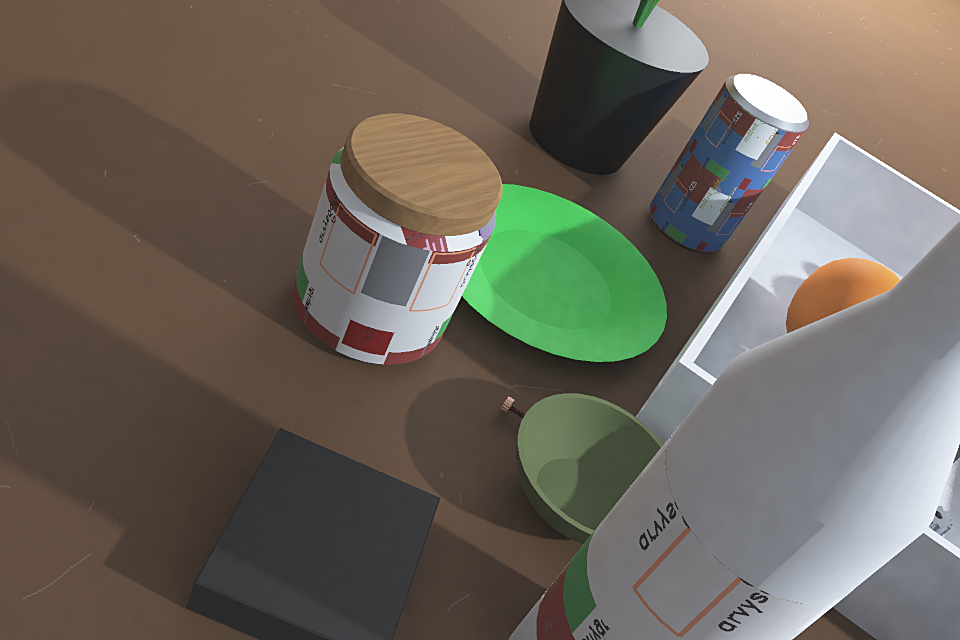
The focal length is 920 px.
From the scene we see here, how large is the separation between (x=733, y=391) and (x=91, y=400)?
0.29 meters

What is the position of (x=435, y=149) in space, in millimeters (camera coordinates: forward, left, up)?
(469, 23, 87)

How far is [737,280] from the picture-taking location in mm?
554

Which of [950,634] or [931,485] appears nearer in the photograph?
[931,485]

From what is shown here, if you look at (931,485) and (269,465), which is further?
(269,465)

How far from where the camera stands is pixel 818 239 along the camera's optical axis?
789 millimetres

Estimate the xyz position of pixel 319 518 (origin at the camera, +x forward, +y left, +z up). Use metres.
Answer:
(0.397, 0.069, -0.085)

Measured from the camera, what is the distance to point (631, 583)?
1.043 feet

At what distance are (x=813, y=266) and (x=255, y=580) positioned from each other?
0.55 metres

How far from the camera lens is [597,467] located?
503 mm

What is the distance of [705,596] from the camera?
296mm

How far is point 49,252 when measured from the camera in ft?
1.56

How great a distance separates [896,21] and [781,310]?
913 mm

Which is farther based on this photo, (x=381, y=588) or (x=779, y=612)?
(x=381, y=588)

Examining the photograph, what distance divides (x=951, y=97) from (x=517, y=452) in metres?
1.03

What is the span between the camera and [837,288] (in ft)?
1.97

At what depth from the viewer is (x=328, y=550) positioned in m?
0.39
